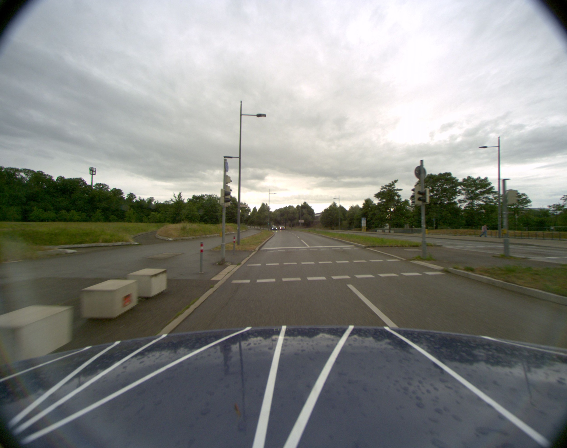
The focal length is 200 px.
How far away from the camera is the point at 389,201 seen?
42197 millimetres

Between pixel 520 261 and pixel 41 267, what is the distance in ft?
64.4

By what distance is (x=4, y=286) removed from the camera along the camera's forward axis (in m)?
5.02

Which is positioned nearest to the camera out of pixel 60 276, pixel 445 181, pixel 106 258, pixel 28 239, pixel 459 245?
pixel 60 276

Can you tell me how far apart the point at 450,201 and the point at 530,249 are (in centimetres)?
4474

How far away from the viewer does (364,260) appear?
381 inches

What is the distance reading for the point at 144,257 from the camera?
30.5ft

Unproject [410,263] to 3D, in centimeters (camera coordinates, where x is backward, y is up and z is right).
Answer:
(-872, -161, 553)

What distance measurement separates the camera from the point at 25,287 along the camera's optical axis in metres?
4.93

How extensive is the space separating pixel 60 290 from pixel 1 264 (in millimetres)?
4732

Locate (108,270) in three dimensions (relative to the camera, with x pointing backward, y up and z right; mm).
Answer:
(-6810, -1522, -6029)

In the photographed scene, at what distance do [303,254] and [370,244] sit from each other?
6304mm

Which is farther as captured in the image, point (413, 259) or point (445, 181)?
point (445, 181)

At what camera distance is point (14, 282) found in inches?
211

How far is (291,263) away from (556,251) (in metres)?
16.8

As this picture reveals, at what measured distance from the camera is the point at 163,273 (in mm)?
6580

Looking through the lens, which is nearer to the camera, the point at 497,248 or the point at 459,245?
the point at 497,248

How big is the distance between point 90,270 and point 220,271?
168 inches

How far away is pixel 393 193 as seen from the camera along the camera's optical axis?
41.6 m

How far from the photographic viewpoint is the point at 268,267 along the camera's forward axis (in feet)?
25.4

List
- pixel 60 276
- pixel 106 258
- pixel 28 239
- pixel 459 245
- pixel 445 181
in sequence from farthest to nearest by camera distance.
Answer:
pixel 445 181 > pixel 459 245 > pixel 28 239 > pixel 106 258 > pixel 60 276

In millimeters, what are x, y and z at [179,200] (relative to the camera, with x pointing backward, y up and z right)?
(-60186, 7760, -31673)

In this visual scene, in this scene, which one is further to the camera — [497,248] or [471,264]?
[497,248]
